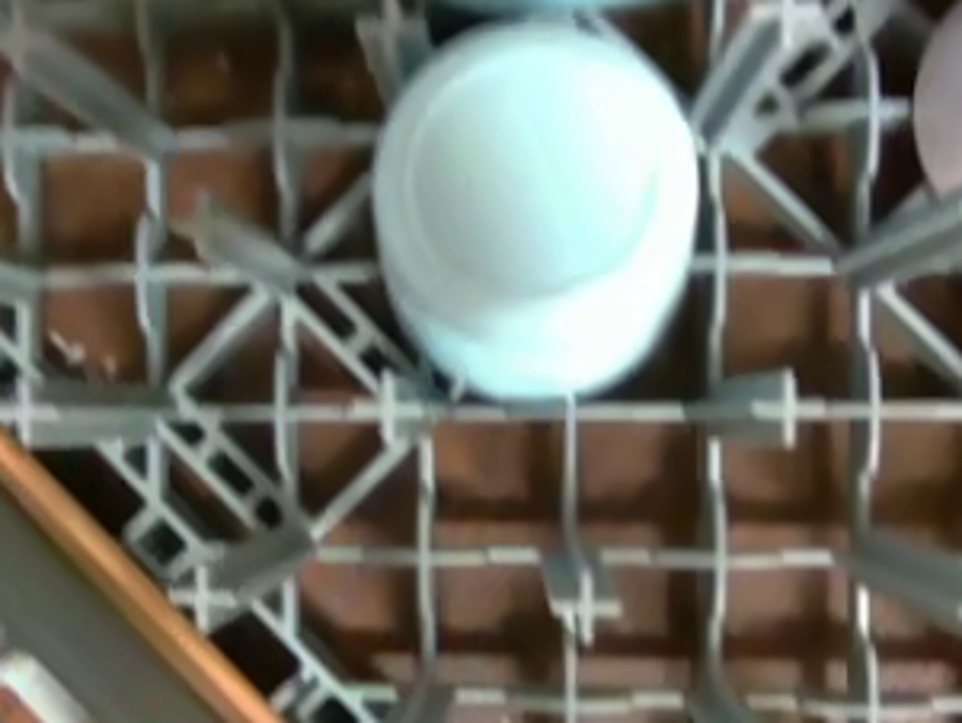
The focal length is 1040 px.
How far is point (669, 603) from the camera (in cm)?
28.7
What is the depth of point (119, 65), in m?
0.290
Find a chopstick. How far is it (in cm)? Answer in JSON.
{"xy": [97, 558], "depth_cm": 27.4}
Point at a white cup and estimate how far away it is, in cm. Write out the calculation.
Location: (532, 203)
Edges: (375, 211), (695, 211)
Span in pixels = 695 - 375 = 320 px
Actual span ≈ 5.6 cm
Distance from the camera = focal length × actual span / span in pixels = 1040 × 5.6 / 320 = 18.2 cm
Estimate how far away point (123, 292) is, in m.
0.295
